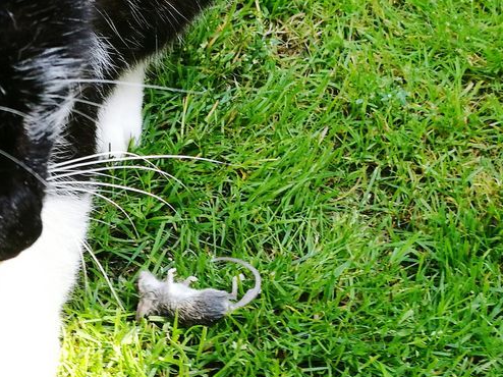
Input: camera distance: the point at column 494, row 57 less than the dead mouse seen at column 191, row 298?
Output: No
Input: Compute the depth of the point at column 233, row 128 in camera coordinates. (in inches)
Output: 20.6
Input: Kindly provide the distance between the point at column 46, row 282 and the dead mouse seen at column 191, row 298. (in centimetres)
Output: 7.3
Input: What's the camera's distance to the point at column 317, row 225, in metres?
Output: 0.498
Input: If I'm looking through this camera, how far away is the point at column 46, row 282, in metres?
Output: 0.414
